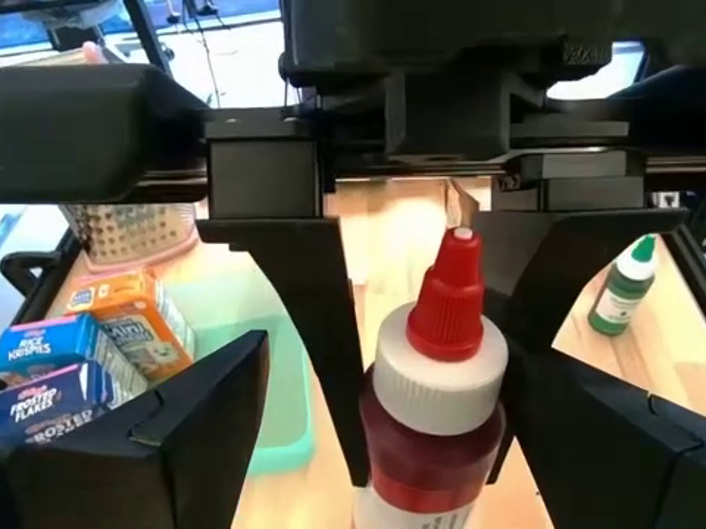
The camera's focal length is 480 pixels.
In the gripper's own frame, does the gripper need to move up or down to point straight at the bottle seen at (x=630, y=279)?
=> Move the gripper down.
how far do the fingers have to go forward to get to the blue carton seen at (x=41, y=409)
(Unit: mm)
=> Around 183 mm to go.
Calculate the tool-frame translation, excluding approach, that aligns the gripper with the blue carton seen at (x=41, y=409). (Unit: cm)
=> It's 22.1 cm left and 15.2 cm down.
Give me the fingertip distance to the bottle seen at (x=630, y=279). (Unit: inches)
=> 14.6 in from the fingertips.
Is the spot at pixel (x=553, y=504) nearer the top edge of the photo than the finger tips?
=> No.
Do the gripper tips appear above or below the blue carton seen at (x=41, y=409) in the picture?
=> In the picture, the gripper tips are above the blue carton seen at (x=41, y=409).
